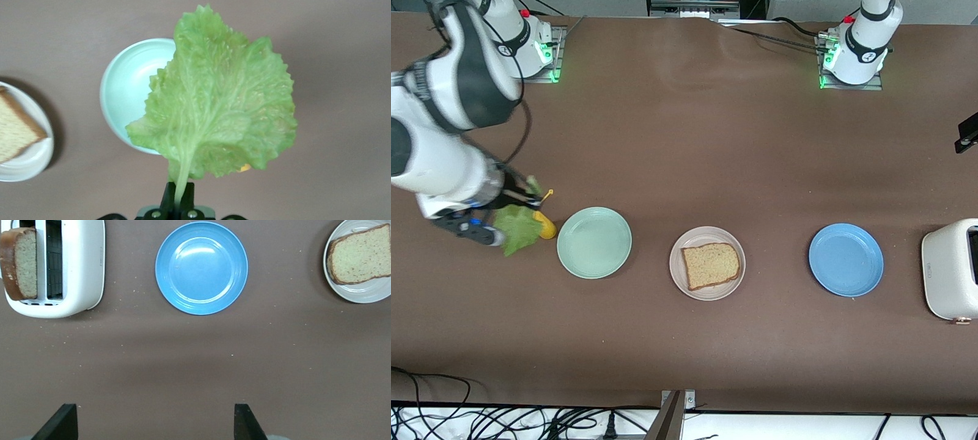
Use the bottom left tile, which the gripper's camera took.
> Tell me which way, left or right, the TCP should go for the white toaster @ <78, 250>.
Left for the white toaster @ <78, 250>.
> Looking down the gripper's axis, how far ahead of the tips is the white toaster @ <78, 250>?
279 mm.
